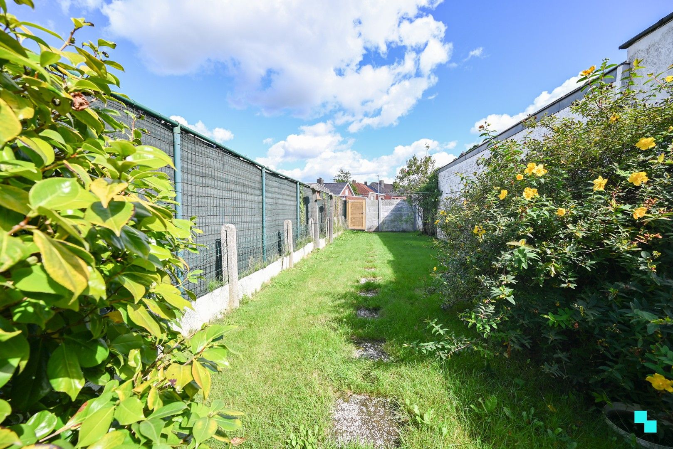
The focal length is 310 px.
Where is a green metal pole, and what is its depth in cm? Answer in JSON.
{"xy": [177, 171], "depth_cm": 416.2}
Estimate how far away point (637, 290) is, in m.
2.687
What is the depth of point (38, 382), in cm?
156.2
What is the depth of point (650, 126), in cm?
307.5
